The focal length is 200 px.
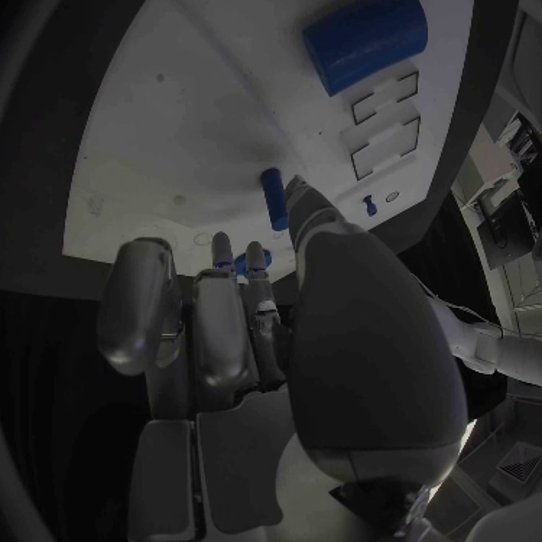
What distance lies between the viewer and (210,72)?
0.079 metres

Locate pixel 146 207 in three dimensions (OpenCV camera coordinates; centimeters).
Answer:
(-9.8, -3.9, 13.4)

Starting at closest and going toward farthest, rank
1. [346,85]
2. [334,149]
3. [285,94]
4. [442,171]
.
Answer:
[346,85], [285,94], [334,149], [442,171]

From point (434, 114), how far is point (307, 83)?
14.2 cm

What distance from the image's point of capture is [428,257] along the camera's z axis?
1.097m

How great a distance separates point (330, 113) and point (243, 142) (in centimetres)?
6.7

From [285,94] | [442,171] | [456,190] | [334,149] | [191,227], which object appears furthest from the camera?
[456,190]

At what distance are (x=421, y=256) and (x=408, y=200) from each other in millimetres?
1200

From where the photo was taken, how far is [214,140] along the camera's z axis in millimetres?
111

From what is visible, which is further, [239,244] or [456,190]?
[456,190]

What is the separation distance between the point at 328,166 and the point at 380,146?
0.053 m

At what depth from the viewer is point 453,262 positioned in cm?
98.9

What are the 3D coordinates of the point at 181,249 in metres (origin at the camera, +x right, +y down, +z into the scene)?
(-0.108, -0.021, 0.222)

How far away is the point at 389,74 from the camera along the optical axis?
0.092 meters

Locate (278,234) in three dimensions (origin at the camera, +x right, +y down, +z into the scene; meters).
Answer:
(0.010, -0.039, 0.261)

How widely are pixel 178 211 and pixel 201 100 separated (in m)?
0.085

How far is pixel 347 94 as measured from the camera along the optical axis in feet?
0.360

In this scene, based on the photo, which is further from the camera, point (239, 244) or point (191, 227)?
point (239, 244)

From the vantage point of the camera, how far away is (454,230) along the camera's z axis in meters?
0.988

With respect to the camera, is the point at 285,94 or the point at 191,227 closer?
the point at 285,94

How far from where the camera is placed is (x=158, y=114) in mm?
84

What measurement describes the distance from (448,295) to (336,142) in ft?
4.865

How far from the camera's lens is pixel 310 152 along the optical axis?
6.05 inches
